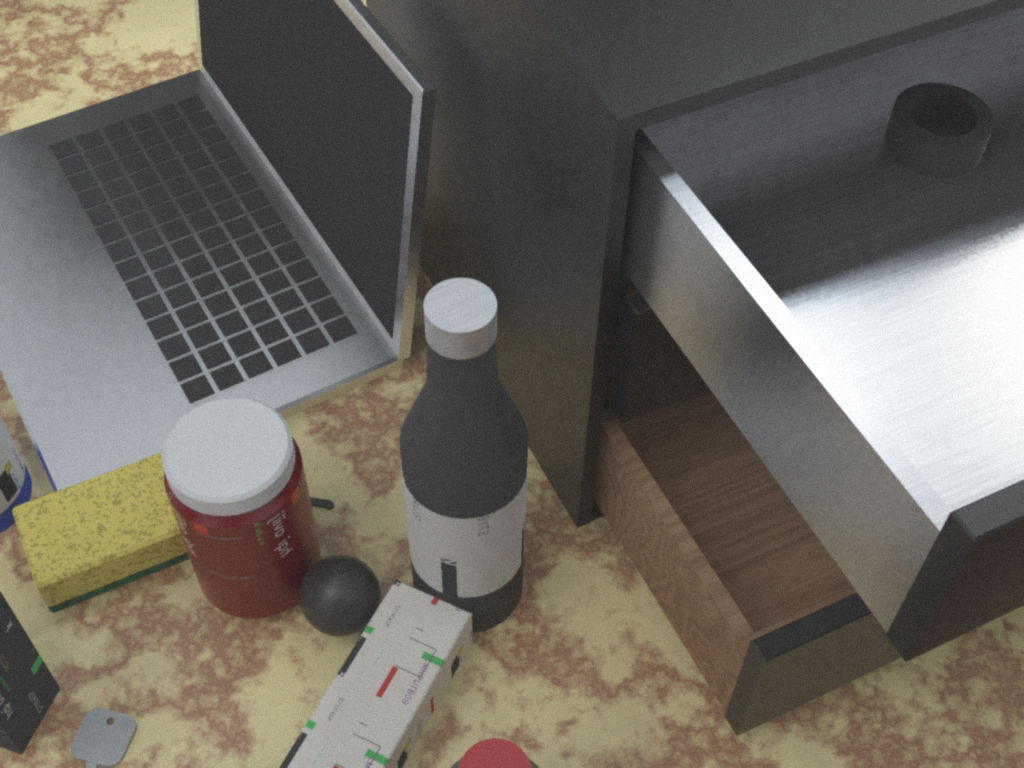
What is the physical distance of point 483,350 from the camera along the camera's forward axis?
0.527 m

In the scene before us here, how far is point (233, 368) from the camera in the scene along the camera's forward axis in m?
0.779

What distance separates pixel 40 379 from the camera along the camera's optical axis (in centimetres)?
77.3

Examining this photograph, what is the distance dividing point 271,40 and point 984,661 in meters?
0.556

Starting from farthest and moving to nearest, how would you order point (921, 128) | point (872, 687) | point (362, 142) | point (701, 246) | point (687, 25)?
point (362, 142), point (872, 687), point (921, 128), point (687, 25), point (701, 246)

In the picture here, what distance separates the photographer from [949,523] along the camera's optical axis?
401mm

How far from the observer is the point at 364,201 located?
2.473 ft

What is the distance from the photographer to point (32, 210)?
862 mm

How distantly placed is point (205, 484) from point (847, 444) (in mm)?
306

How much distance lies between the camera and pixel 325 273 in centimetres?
83.0

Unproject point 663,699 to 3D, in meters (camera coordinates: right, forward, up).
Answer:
(0.079, 0.664, -0.164)

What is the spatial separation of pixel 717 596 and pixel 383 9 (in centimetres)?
37.8

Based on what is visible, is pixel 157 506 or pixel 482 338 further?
pixel 157 506

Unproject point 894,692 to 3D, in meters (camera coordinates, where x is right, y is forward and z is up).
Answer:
(0.200, 0.668, -0.161)

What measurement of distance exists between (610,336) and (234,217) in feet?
1.184

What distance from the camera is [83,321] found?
0.802 m

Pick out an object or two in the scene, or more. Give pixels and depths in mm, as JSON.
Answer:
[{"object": "sponge", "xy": [100, 533], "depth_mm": 686}, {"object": "jar", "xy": [241, 505], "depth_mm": 603}]

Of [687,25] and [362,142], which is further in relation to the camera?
[362,142]
